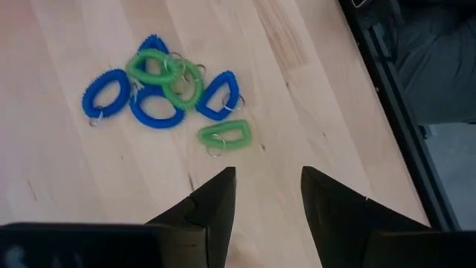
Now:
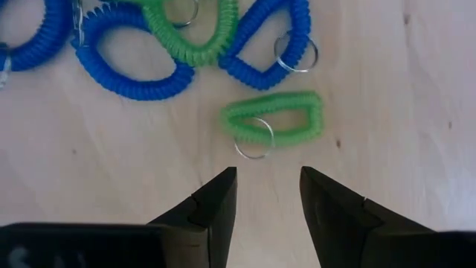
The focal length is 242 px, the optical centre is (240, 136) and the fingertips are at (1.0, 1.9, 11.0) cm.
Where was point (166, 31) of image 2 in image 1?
[172, 95]
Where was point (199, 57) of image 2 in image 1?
[186, 106]
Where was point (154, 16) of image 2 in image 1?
[166, 89]
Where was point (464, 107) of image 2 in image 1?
[329, 125]
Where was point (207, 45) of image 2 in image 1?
[190, 100]
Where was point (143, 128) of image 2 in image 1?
[159, 143]
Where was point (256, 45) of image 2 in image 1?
[213, 100]
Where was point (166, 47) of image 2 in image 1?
[171, 102]
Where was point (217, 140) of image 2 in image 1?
[197, 148]
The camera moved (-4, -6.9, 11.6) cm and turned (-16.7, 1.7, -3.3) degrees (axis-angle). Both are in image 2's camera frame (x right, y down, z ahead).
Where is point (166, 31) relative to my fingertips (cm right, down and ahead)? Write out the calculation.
In image 1: (172, 95)
Lens distortion: small
With the camera's turn undone = (172, 95) rotated by (16.7, -1.7, 3.3) degrees = (162, 11)
Disparity in y = 11 - 31 = -20 px
Pixels from centre = 11 - 136 = -125 px
Depth = (focal length × move down - pixels from centre × move ahead) / disparity = (242 × (-6.9) - (-125) × 11.6) / (-20) = (-1669.8 - (-1450)) / (-20) = -219.8 / (-20) = 11.0 cm
Right of the camera = (x - centre x) × depth / focal length = (166 - 240) × 11.0 / 242 = -3.4 cm
Down from the camera = (y - centre y) × depth / focal length = (31 - 136) × 11.0 / 242 = -4.8 cm
From the fingertips = (right, down, depth) - fingertips = (-3.4, -4.8, 11.0) - (1.0, 1.9, 11.0) = (-4.4, -6.7, 0.0) cm
Between the fingers? no
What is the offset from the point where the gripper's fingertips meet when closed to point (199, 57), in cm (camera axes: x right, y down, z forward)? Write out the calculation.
In image 1: (186, 106)
Lens distortion: small
With the camera's turn undone = (186, 106) rotated by (16.7, -1.7, 3.3) degrees = (177, 25)
Disparity in y = 25 - 57 = -32 px
Pixels from centre = 25 - 136 = -111 px
Depth = (focal length × move down - pixels from centre × move ahead) / disparity = (242 × (-6.9) - (-111) × 11.6) / (-32) = (-1669.8 - (-1287.6)) / (-32) = -382.2 / (-32) = 11.9 cm
Right of the camera = (x - centre x) × depth / focal length = (199 - 240) × 11.9 / 242 = -2.0 cm
Down from the camera = (y - centre y) × depth / focal length = (57 - 136) × 11.9 / 242 = -3.9 cm
From the fingertips = (right, down, depth) - fingertips = (-2.0, -3.9, 11.9) - (1.0, 1.9, 11.0) = (-3.0, -5.8, 0.9) cm
Between the fingers? no
